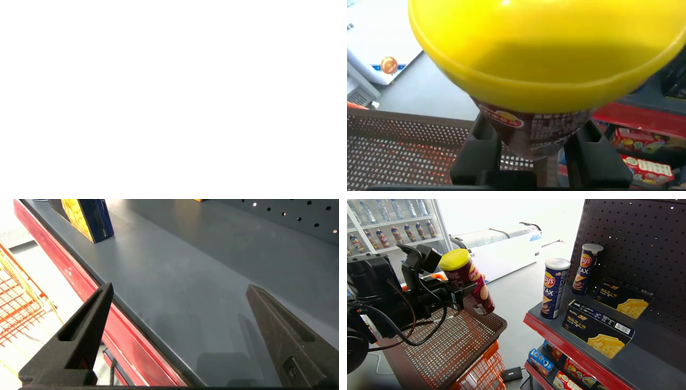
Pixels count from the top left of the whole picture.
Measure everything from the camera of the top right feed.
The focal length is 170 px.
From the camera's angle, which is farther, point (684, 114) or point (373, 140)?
point (373, 140)

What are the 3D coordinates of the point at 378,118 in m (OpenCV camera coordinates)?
(-0.311, 0.047, 0.385)

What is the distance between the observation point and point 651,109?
1.002 feet

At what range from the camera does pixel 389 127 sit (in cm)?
39.8

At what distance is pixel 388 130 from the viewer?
405 millimetres

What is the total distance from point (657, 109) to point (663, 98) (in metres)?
0.031

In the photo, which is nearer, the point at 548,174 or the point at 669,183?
the point at 548,174

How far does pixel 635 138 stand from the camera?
0.623 m

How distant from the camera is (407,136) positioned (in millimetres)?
411

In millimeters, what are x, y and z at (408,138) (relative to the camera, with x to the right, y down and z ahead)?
(-259, 97, 414)

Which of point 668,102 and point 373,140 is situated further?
point 373,140

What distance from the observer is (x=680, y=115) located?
0.294 m

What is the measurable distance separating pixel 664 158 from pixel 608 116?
1.697 ft

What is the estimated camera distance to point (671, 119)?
300 mm

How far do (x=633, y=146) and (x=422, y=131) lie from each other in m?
0.704

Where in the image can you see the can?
(531, 132)

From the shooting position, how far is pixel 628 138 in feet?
2.057

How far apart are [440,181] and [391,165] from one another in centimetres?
12.4
